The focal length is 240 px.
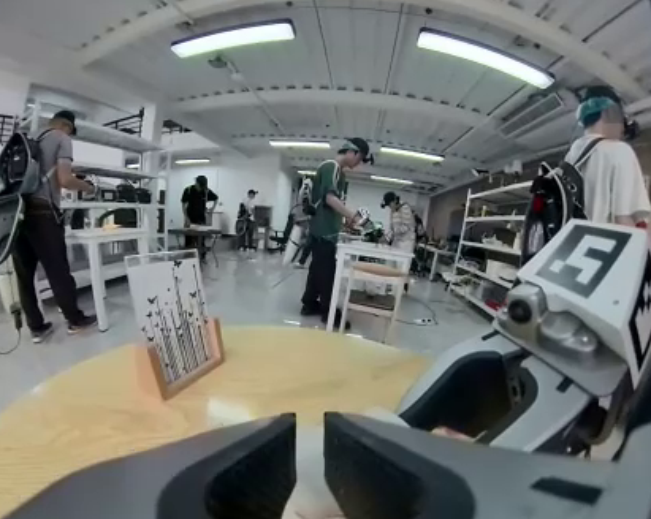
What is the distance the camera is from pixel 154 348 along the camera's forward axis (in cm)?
18.4

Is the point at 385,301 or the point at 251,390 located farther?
the point at 385,301

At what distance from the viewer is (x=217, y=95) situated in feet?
10.71

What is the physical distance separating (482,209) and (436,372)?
459.0 centimetres

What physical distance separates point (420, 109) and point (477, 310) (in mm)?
3053

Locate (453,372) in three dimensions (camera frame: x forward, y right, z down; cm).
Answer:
(15.4, 9.7, 8.0)

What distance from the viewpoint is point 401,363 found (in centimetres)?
33.9

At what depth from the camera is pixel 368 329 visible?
215.9 centimetres

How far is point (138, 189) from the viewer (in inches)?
102.79

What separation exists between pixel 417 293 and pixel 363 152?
8.685ft

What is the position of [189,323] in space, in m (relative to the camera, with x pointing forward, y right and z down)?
(0.232, -0.150, 0.068)

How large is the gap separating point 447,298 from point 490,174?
6.949 ft

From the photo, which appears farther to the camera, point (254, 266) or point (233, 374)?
point (254, 266)

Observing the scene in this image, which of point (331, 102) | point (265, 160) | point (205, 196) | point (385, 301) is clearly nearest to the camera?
point (385, 301)

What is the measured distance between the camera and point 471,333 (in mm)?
2419

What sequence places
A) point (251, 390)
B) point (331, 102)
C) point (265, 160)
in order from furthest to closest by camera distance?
point (265, 160)
point (331, 102)
point (251, 390)

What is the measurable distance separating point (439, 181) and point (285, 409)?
5816 millimetres

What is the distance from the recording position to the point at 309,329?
1.294ft

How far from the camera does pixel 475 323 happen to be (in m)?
2.77

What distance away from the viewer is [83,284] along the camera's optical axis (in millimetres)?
1817

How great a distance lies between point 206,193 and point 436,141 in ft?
14.41

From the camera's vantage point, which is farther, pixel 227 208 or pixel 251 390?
pixel 227 208

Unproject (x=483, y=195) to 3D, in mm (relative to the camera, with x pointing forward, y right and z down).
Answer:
(3643, 2615, -1121)
